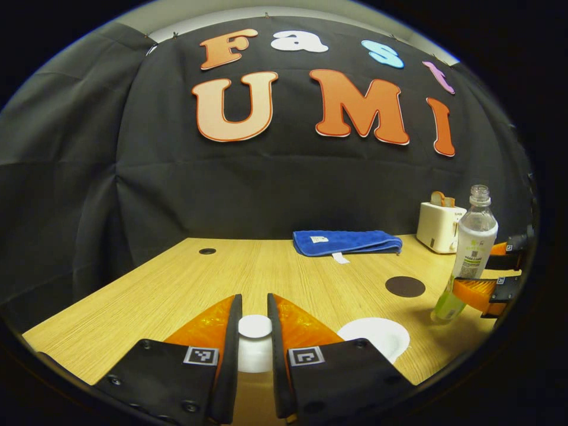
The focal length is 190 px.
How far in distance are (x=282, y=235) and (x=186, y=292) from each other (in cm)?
42.7

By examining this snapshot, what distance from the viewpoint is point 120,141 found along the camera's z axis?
45.8 cm

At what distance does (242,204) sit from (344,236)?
0.37 m

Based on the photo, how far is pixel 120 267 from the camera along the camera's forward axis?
1.552 ft

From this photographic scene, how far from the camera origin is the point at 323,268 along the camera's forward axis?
0.46 meters

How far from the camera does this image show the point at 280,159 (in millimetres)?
600

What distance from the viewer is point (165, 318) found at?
21.3 centimetres

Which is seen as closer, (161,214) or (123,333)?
(123,333)

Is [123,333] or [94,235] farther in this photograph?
[94,235]

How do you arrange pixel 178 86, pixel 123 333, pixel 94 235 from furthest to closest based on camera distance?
pixel 178 86 → pixel 94 235 → pixel 123 333

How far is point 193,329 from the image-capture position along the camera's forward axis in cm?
8.2

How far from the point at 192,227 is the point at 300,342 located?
67.7cm

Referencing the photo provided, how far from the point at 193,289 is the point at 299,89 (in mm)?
739

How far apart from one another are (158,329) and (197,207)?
0.52 m

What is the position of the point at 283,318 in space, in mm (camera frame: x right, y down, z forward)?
(3, 78, 107)

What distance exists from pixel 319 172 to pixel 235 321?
0.58 meters

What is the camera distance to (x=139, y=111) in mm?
467

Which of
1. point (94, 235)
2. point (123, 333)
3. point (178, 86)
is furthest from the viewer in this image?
point (178, 86)

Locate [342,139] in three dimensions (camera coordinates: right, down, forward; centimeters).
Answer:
(20.3, -27.4, 57.2)

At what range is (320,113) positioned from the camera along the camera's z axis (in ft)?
1.80

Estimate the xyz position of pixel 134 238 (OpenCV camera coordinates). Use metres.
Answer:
(-0.569, 0.110, 0.553)

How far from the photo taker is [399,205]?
0.61m

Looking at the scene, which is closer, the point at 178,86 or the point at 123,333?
the point at 123,333
